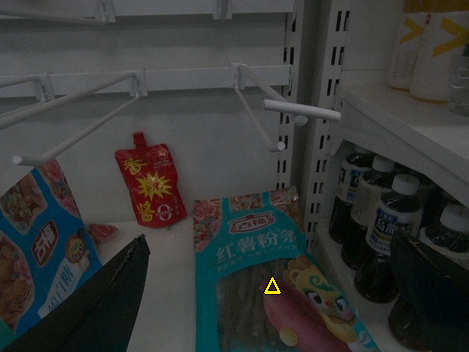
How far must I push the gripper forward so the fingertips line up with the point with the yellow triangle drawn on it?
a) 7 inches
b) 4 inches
a)
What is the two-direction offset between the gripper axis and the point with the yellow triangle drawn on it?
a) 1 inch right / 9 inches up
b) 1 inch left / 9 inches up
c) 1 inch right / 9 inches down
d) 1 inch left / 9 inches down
c)
